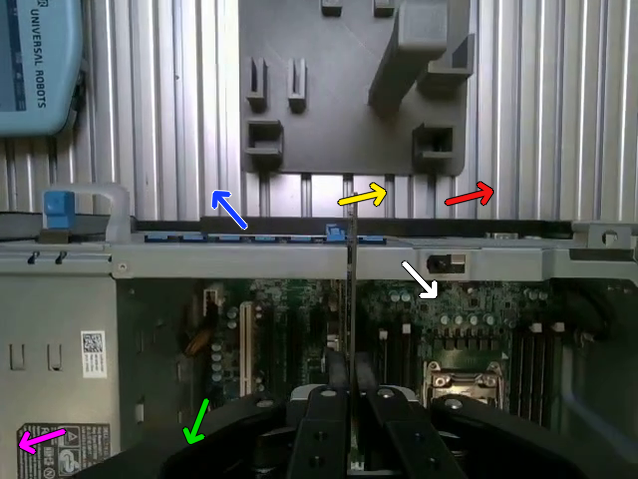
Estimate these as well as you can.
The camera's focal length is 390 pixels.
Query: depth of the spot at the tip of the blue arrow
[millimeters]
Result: 372 mm
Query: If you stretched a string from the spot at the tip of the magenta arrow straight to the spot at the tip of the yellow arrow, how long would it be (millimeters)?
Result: 318 mm
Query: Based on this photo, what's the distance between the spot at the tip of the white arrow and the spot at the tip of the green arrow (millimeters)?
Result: 304 mm
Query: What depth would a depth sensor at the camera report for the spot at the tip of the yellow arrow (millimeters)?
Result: 372 mm
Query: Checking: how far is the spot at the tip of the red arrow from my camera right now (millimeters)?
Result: 372 mm
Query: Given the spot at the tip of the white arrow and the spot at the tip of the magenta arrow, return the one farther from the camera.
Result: the spot at the tip of the white arrow
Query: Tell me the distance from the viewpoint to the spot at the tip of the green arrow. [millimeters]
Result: 82 mm
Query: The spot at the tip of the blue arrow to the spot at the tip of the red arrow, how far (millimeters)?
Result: 262 mm
